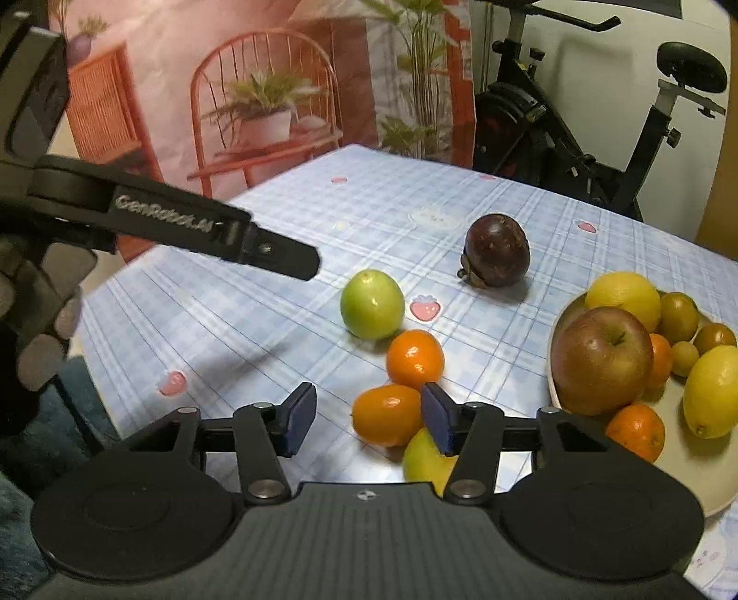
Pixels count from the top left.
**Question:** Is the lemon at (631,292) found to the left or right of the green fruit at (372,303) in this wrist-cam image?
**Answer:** right

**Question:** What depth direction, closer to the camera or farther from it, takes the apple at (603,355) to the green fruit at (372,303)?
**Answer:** farther

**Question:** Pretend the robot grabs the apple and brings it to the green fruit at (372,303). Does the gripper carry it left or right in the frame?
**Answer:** left

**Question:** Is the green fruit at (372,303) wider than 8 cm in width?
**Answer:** No.

